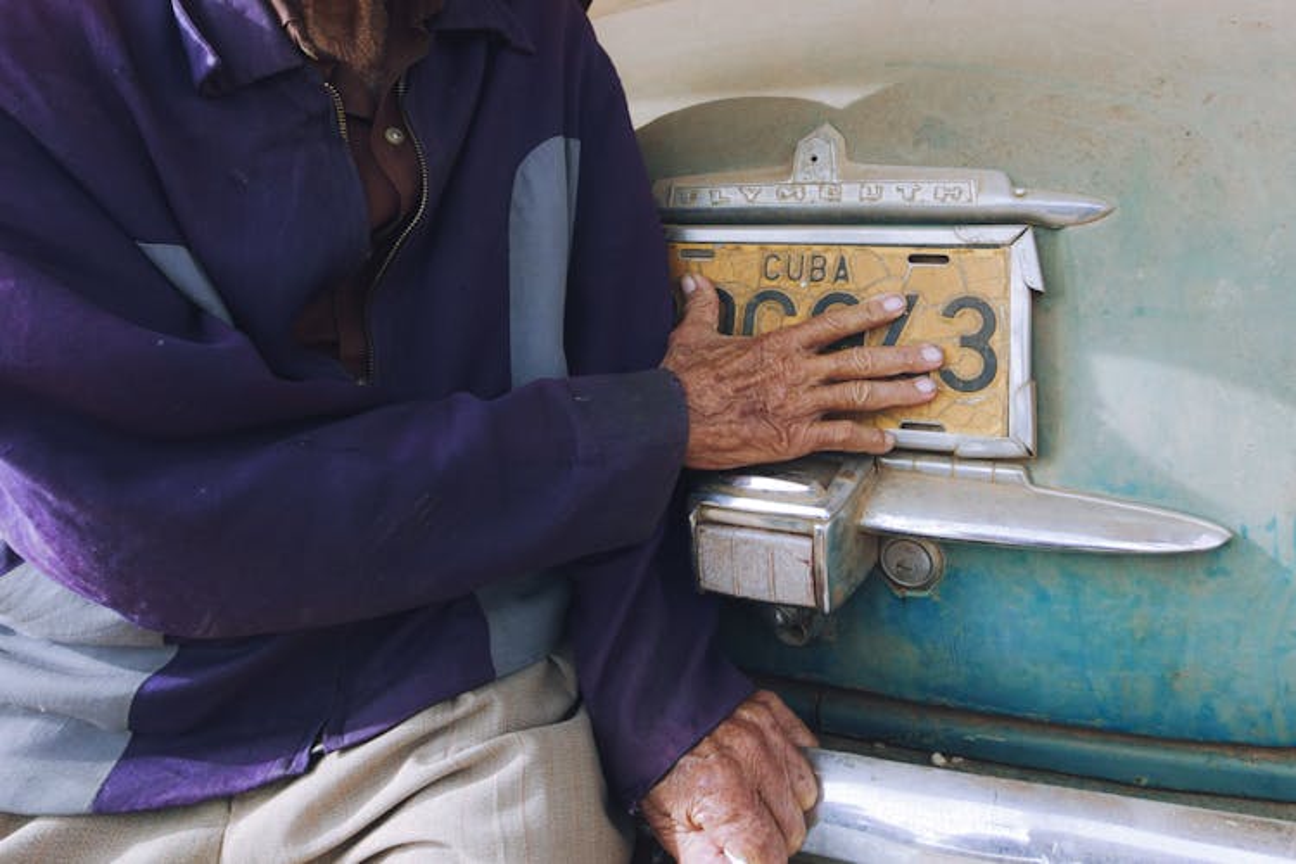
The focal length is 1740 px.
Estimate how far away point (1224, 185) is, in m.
1.187
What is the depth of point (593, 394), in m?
1.254
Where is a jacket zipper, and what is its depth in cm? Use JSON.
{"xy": [396, 242], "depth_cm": 129.9}
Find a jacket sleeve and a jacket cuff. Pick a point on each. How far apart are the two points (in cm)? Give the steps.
Jacket sleeve: pixel (655, 576), depth ≈ 133.4 cm
Jacket cuff: pixel (629, 450), depth ≈ 124.6 cm
Gap across the image ≈ 10.0 cm
Depth gap = 133.4 - 124.6 = 8.8 cm
Straight-line distance = sqrt(gap across the image^2 + depth gap^2) = sqrt(10.0^2 + 8.8^2) = 13.3 cm
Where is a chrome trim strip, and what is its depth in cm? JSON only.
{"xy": [864, 194], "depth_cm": 128.1}
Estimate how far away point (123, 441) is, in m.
1.150
